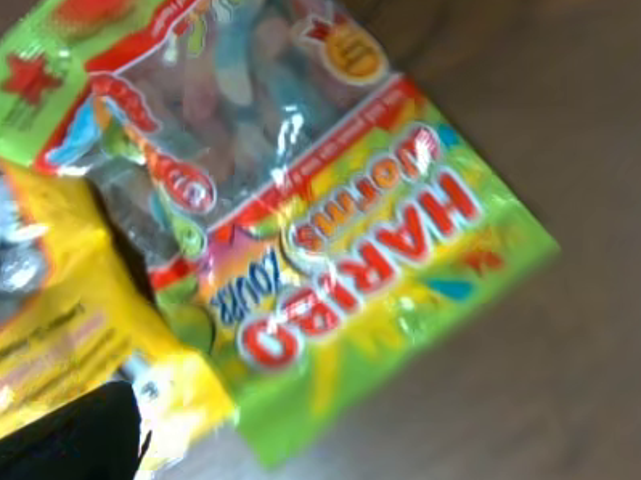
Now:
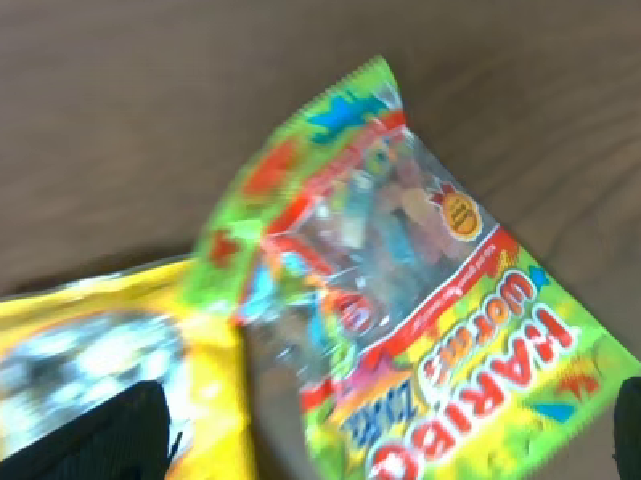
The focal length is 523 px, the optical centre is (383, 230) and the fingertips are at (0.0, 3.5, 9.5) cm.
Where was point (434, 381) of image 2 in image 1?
[307, 248]
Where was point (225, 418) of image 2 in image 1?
[78, 236]
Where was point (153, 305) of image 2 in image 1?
out of view
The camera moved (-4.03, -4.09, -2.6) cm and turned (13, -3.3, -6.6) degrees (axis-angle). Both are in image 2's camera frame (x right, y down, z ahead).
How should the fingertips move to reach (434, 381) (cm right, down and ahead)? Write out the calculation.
Same point in image 1: (307, 248)
Lens distortion: small
Corrected for the turn = (307, 248) rotated by (-13, 3.3, 6.6) degrees = (327, 362)
Disparity in x = 327 − 434 = -107 px
Pixels from centre = 327 − 383 = -56 px
Depth = (focal length × move right − pixels from centre × move ahead) / disparity = (523 × (-4.03) − (-56) × (-2.6)) / (-107) = (-2107.69 − 145.6) / (-107) = -2253.29 / (-107) = 21.1 cm
Right of the camera = (x − centre x) × depth / focal length = (434 − 383) × 21.1 / 523 = 2.1 cm
Down from the camera = (y − centre y) × depth / focal length = (381 − 230) × 21.1 / 523 = 6.1 cm
From the fingertips = (right, down, depth) − fingertips = (2.1, 6.1, 21.1) − (0.0, 3.5, 9.5) = (2.1, 2.6, 11.6) cm
Between the fingers? no
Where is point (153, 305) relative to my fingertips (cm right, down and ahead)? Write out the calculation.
Same point in image 1: out of view, so can't triangulate
Depth ≈ 21.5 cm
Right of the camera = (x − centre x) × depth / focal length = (153 − 383) × 21.5 / 523 = -9.5 cm
Down from the camera = (y − centre y) × depth / focal length = (305 − 230) × 21.5 / 523 = 3.1 cm
From the fingertips = (right, down, depth) − fingertips = (-9.5, 3.1, 21.5) − (0.0, 3.5, 9.5) = (-9.5, -0.4, 12.0) cm
Between the fingers? no
